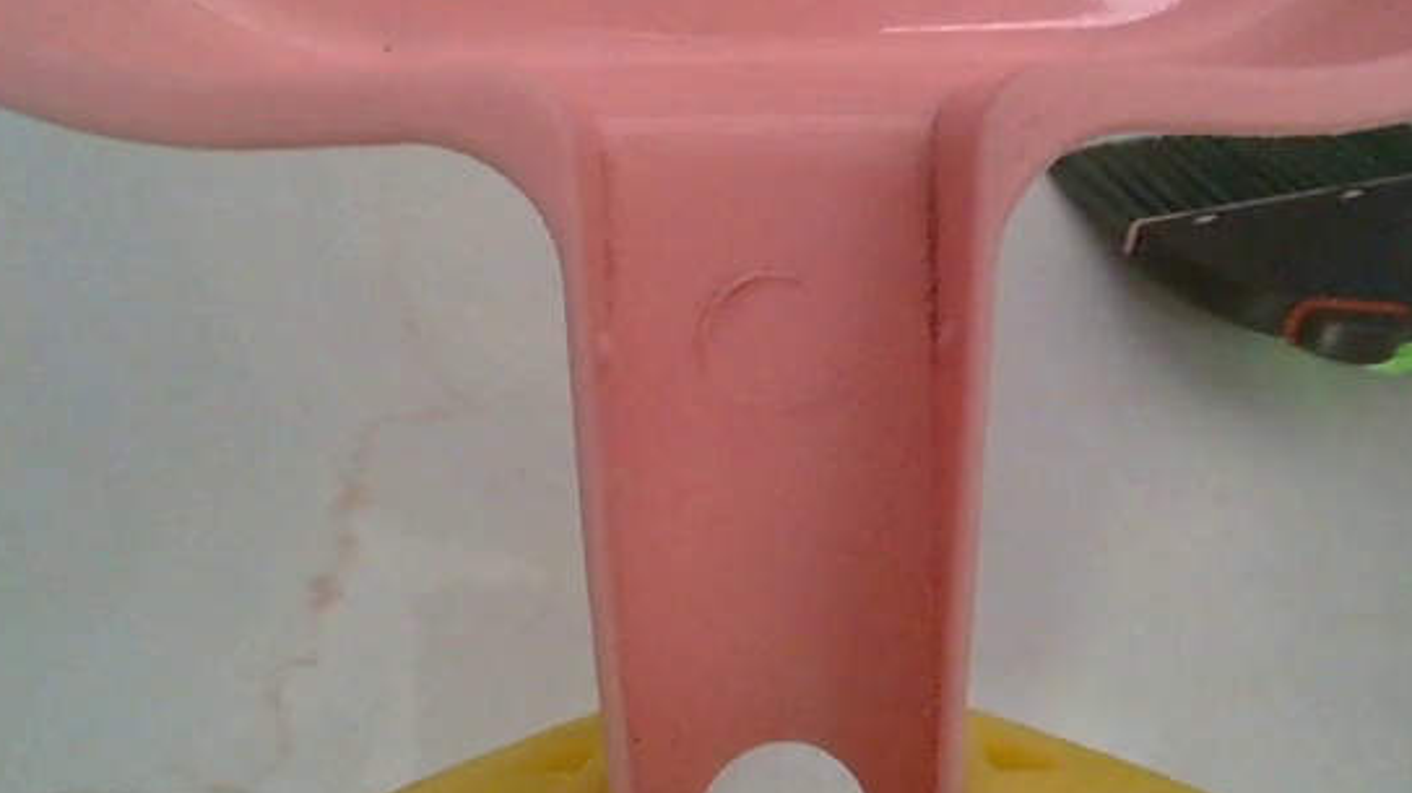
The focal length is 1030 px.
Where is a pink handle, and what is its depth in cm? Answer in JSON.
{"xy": [771, 370], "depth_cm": 6.4}
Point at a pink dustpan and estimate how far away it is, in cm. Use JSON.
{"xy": [771, 22], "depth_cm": 8.7}
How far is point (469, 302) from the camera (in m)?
0.27
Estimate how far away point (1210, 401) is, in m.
0.30
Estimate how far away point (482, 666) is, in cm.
23.0
